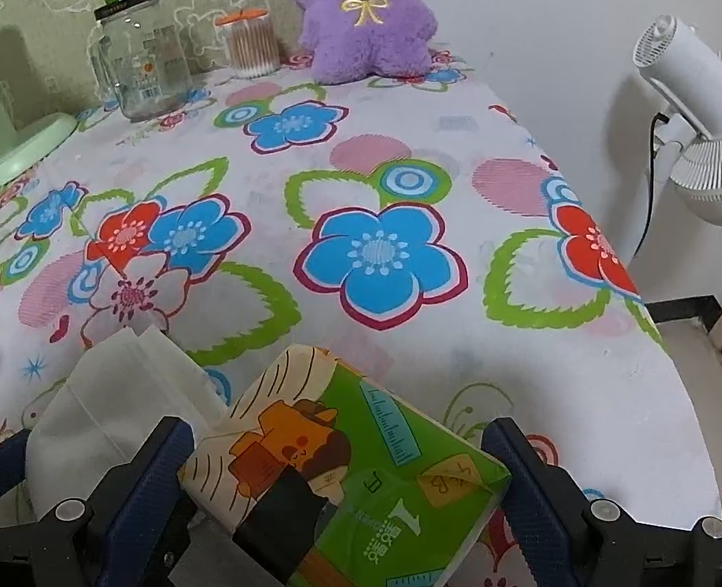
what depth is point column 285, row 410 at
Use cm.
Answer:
11.0
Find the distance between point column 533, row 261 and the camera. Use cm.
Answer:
19.3
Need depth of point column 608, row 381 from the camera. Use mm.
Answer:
146
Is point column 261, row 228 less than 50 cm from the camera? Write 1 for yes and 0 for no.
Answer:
1
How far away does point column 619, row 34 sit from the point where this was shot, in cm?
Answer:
45.2
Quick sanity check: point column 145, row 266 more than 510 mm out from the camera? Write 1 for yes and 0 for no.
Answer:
0
